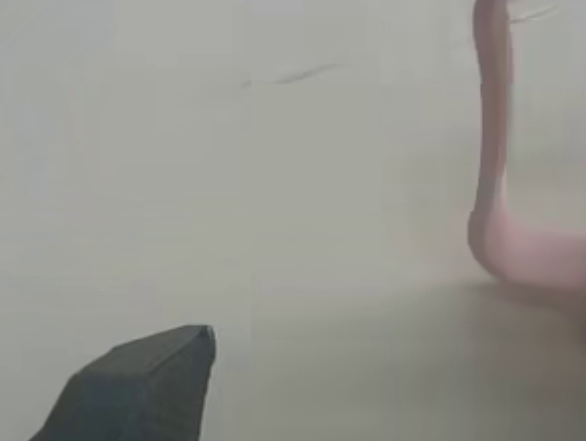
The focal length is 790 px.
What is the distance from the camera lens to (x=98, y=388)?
7.7 cm

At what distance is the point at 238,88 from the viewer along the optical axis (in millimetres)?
294

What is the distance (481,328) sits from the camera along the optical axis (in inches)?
7.01

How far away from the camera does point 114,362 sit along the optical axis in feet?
0.275

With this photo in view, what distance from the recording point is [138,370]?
80mm

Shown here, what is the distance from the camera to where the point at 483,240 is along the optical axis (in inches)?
7.27

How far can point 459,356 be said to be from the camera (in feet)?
0.566

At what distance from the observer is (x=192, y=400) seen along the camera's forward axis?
0.296 feet

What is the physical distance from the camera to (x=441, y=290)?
0.190 meters
